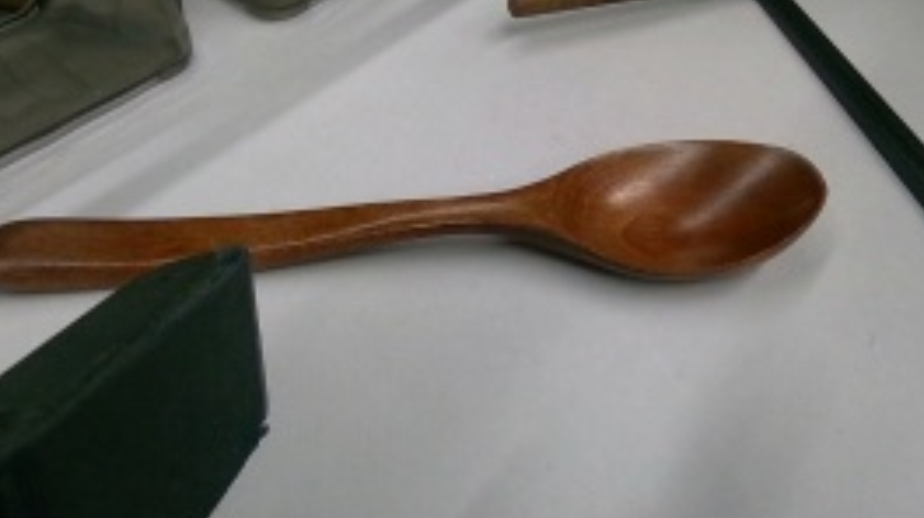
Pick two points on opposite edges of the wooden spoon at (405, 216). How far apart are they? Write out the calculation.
Actual size ≈ 17.8 cm
Endpoints: (11, 223), (819, 209)
Apparent size = √((819 − 11)² + (223 − 209)²) = 808 px
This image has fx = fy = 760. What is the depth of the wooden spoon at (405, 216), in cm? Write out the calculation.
Distance from the camera = focal length × actual size ÷ apparent size = 760 × 17.8 ÷ 808 = 16.7 cm
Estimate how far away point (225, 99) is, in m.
0.20
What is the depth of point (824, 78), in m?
0.24
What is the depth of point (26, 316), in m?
0.15
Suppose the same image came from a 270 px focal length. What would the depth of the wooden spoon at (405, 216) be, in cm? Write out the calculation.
Distance from the camera = focal length × actual size ÷ apparent size = 270 × 17.8 ÷ 808 = 5.9 cm
